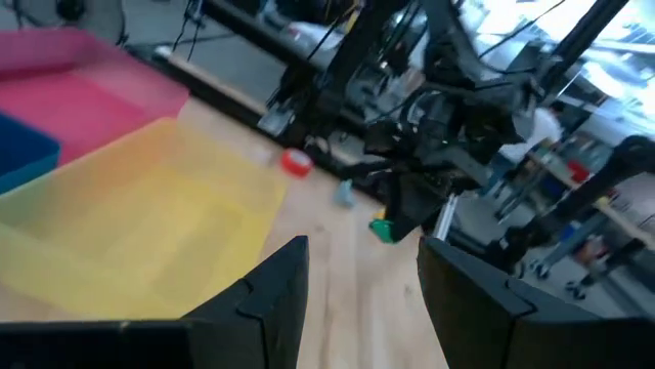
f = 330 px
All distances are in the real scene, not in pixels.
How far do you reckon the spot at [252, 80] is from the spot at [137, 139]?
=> 121.9 inches.
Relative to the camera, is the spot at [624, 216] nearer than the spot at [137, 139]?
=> No.
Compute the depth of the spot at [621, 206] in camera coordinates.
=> 129.5 inches.
